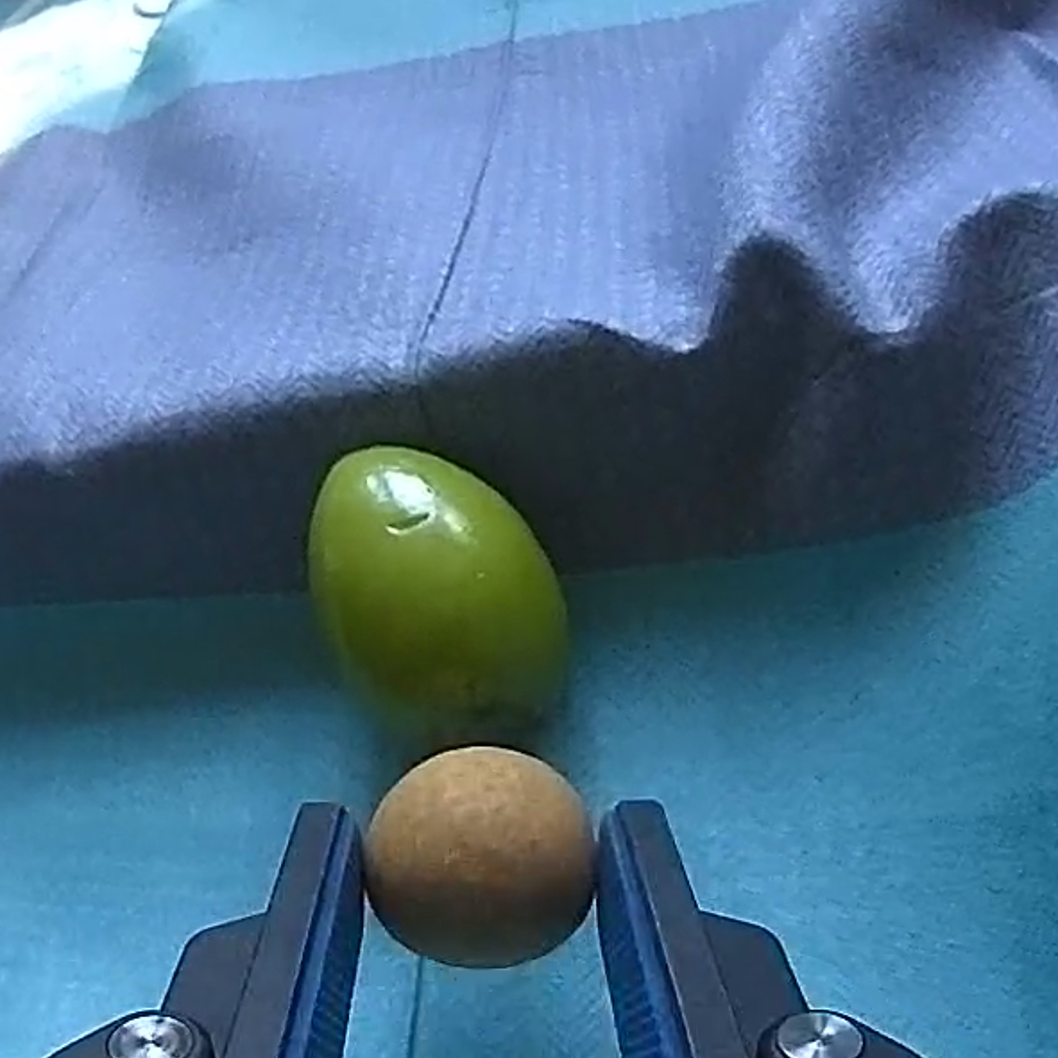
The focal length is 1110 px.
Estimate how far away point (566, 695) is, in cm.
15.9
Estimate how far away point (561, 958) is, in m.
0.14
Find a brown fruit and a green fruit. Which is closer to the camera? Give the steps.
Brown fruit: at (480, 845), depth ≈ 11.1 cm
Green fruit: at (430, 579), depth ≈ 14.5 cm
Comparison: 11.1 < 14.5
Closer: brown fruit
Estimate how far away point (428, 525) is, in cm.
14.7
